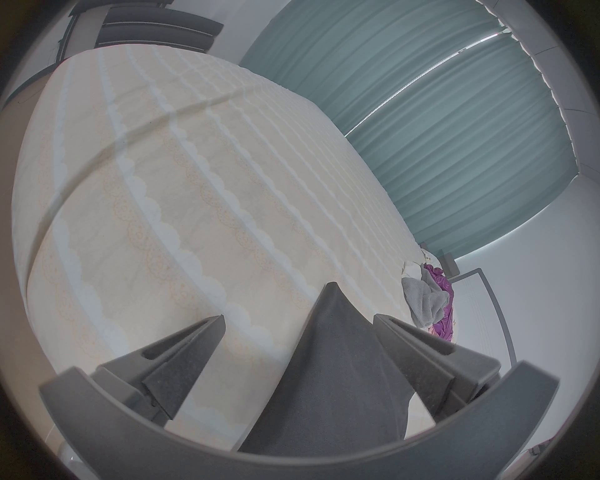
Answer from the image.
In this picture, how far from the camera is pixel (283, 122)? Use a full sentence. In camera coordinates, pixel (283, 122) has a depth of 367 mm.
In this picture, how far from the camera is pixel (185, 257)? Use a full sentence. In camera coordinates, pixel (185, 257) has a depth of 113 mm.
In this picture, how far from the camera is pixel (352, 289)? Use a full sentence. In camera coordinates, pixel (352, 289) has a depth of 243 mm.
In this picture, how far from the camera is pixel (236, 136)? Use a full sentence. In camera coordinates, pixel (236, 136) has a depth of 217 mm.
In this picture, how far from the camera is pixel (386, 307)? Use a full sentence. In camera coordinates, pixel (386, 307) has a depth of 303 mm.
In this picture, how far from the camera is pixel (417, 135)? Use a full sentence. In camera coordinates, pixel (417, 135) has a depth of 1025 mm.
